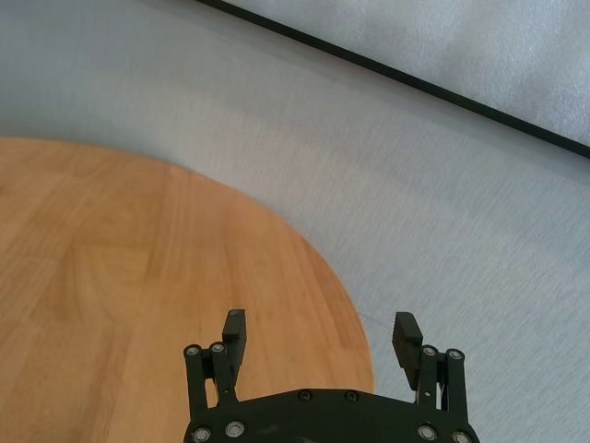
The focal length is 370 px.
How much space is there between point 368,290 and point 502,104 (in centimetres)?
32.5

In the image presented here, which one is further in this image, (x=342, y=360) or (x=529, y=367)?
(x=529, y=367)

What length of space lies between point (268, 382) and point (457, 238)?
1.161 ft

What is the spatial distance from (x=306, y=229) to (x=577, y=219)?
366 millimetres

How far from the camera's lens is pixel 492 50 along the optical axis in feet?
1.324

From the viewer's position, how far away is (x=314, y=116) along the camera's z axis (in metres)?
0.510

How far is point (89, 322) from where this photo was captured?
0.958 ft

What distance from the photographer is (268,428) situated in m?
0.096

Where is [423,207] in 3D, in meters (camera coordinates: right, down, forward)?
(0.183, -0.023, 0.516)

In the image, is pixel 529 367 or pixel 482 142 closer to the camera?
pixel 482 142

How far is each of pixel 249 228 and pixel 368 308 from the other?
0.251 meters

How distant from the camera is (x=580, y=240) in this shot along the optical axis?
0.474 metres

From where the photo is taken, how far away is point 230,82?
1.719 ft

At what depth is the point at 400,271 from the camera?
56.4cm

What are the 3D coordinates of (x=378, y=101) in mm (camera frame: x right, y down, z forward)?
(110, -160, 479)

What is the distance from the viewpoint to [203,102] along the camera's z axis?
0.548 metres

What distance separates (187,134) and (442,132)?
1.239ft

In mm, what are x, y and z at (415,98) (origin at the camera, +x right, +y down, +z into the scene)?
(154, -161, 464)

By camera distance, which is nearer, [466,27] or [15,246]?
[15,246]

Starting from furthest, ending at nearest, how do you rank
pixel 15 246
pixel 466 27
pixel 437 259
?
pixel 437 259 > pixel 466 27 > pixel 15 246

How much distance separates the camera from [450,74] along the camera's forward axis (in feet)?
1.390

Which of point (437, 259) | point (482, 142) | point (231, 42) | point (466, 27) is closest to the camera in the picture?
point (466, 27)

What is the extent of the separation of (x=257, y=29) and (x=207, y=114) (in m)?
0.142
